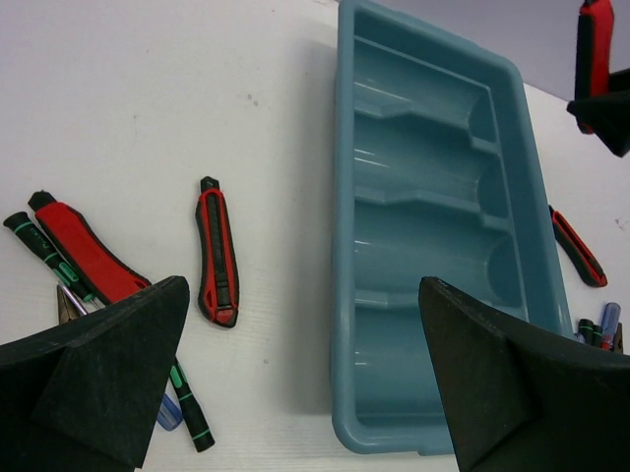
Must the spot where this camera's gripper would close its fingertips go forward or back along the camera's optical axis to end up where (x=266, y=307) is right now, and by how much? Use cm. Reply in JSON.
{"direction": "forward", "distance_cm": 25.1}

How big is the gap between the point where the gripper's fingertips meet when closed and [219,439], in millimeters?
269

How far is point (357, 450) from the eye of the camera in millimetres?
298

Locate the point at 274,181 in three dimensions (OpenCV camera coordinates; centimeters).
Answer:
(-5.1, -7.0, 45.1)

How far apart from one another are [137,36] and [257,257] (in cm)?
29.6

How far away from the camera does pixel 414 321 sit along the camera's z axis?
1.375ft

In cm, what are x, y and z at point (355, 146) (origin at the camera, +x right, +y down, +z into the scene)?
(4.9, -12.2, 49.3)

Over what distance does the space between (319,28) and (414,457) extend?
57.7 cm

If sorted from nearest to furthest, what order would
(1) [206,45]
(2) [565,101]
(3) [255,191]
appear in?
(3) [255,191] → (1) [206,45] → (2) [565,101]

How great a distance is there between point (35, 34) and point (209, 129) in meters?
0.20

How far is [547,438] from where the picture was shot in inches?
2.71

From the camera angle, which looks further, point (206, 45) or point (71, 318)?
point (206, 45)

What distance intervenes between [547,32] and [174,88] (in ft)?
1.99

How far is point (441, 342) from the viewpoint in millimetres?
124

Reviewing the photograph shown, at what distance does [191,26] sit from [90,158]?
22.1cm

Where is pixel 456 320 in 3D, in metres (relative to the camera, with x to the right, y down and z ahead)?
(0.040, 0.023, 0.110)

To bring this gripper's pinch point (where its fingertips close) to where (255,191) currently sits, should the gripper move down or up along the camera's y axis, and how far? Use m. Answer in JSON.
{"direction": "up", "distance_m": 0.073}

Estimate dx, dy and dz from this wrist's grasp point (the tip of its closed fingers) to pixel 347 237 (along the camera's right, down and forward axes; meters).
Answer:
(0.034, -0.020, 0.209)

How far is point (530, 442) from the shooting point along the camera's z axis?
74 mm

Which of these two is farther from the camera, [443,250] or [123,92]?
[443,250]

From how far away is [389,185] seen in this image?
50.3 cm

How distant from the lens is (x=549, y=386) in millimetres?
66

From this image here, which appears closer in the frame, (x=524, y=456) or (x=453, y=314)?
(x=524, y=456)

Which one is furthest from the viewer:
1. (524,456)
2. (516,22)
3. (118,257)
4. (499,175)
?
(516,22)

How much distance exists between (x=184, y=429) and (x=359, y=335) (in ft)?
0.63

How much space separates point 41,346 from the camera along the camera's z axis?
7.9 centimetres

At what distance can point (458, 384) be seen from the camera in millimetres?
109
